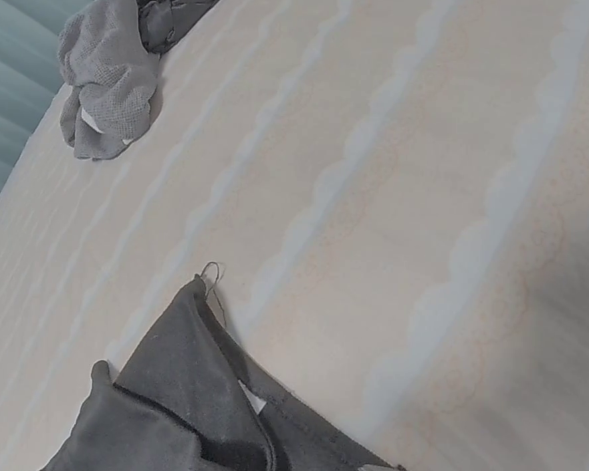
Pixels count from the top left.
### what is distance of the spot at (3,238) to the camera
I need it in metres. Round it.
It's about 0.60 metres away.

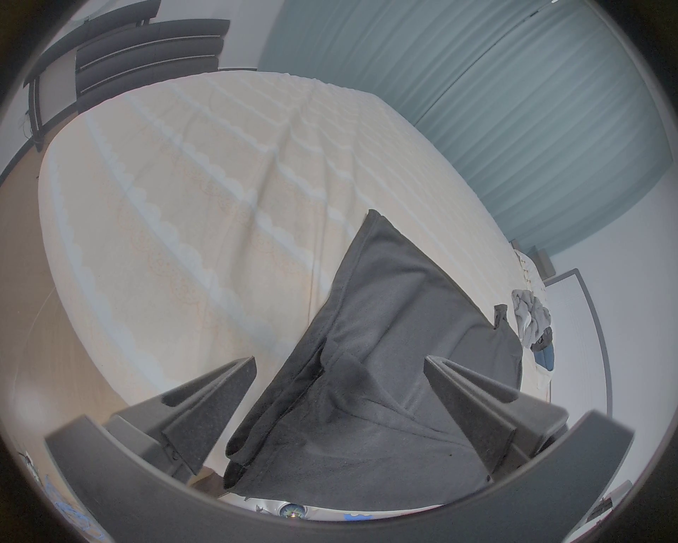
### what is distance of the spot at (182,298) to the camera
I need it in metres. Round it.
It's about 0.11 metres away.

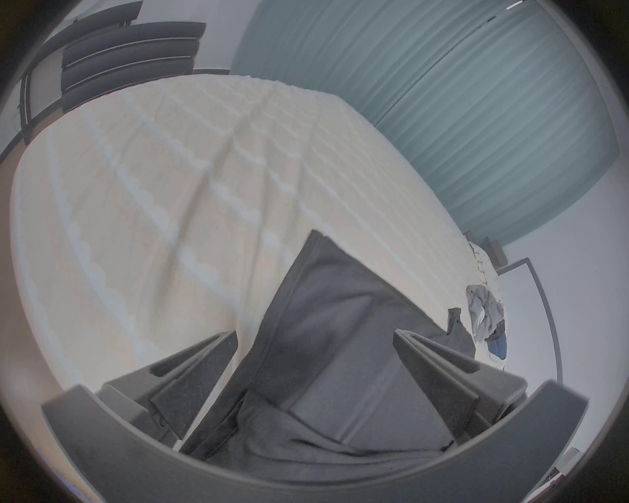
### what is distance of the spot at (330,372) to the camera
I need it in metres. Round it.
It's about 0.15 metres away.

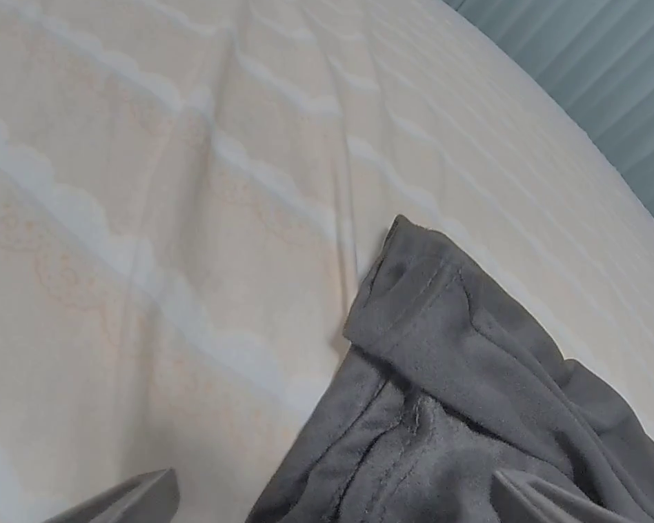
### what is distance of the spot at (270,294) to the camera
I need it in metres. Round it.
It's about 0.13 metres away.

